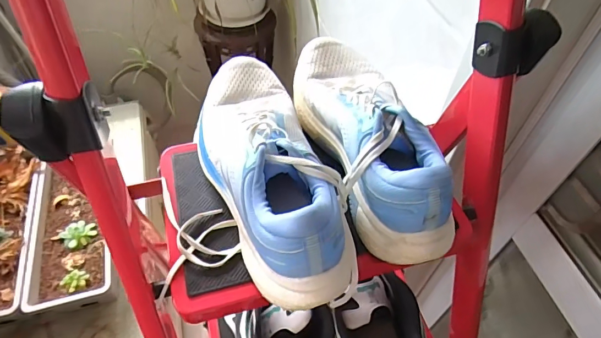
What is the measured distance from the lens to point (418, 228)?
1.073 ft

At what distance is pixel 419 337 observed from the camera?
45.2 cm

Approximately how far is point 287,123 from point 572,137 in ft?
1.181

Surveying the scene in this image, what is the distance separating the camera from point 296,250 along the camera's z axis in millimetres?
281

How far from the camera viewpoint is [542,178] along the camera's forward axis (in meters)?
0.546

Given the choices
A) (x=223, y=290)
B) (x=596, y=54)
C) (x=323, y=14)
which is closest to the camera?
(x=223, y=290)

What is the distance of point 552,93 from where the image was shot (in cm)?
49.2

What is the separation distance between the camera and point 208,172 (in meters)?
0.403

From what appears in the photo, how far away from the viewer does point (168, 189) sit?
41.8cm

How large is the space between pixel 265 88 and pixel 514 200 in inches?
16.55

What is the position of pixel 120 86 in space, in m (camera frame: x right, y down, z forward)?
(-0.654, -0.301, 1.448)

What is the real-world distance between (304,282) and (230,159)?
0.442 ft

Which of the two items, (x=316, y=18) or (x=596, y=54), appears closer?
(x=596, y=54)

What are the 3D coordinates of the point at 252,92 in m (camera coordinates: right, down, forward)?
(-0.052, -0.083, 0.435)

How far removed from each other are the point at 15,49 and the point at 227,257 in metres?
1.288

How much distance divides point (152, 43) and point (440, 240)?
1207 mm

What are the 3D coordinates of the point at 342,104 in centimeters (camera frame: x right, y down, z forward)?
(4.2, -6.5, 40.2)

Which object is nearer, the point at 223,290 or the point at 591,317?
the point at 223,290

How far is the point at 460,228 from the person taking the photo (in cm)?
40.2

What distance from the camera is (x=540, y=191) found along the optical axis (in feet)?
1.819

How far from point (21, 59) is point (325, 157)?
1.266 m

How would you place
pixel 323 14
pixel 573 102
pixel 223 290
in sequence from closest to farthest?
pixel 223 290 < pixel 573 102 < pixel 323 14

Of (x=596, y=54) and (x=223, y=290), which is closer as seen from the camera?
(x=223, y=290)
